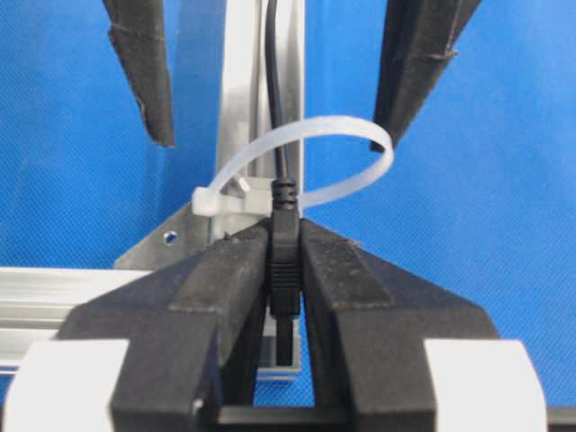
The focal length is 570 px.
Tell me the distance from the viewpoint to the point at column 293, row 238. 13.7 cm.
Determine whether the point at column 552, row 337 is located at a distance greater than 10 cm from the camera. Yes.
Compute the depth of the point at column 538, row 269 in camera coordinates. About 20.9 cm.
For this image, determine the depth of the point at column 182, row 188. It's roughly 21.4 cm from the lens.
